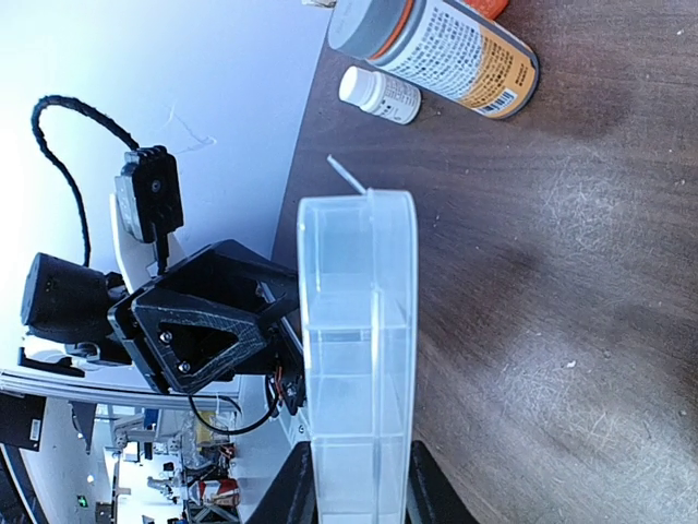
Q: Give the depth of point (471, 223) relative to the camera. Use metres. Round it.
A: 0.22 metres
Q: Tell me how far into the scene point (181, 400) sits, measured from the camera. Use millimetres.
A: 653 millimetres
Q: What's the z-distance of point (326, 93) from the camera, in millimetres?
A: 468 millimetres
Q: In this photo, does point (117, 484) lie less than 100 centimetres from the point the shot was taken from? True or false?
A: false
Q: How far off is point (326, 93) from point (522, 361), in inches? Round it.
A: 17 inches
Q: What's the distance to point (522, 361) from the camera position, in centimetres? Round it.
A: 17 centimetres
